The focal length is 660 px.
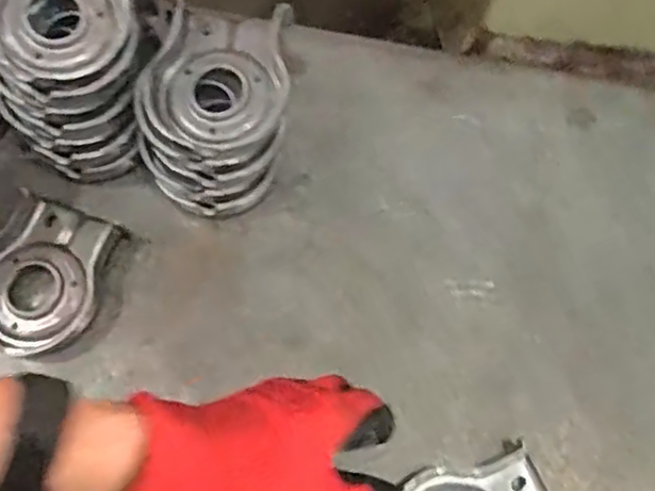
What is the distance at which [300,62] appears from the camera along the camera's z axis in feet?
1.98

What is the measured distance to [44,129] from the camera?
500 millimetres

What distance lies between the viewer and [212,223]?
21.55 inches

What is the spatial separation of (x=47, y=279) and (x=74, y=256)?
0.04m

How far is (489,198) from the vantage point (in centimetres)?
55.1

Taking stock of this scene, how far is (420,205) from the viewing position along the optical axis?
0.55 metres

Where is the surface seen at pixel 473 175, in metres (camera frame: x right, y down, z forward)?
(0.123, -0.059, 0.559)

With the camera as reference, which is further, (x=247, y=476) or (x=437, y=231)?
(x=437, y=231)

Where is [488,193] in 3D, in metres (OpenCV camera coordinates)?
(0.135, -0.044, 0.553)

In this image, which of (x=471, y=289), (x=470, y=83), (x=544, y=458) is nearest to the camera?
(x=544, y=458)

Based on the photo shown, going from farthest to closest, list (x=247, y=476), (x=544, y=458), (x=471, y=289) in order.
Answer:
(x=471, y=289) → (x=544, y=458) → (x=247, y=476)

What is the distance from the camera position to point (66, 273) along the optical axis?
0.52 meters

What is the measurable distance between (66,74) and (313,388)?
0.938 ft

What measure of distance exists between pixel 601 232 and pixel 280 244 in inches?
10.36

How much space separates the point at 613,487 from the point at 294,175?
342 millimetres

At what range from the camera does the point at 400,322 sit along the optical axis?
517 millimetres

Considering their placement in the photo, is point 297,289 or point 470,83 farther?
point 470,83

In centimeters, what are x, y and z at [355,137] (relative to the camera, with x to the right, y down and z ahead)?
(2.4, -9.3, 57.7)

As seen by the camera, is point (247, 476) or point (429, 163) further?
point (429, 163)

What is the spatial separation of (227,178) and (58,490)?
10.84 inches

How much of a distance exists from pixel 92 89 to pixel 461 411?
0.36 m

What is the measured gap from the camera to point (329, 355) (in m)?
0.50

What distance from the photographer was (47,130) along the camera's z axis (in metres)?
0.50
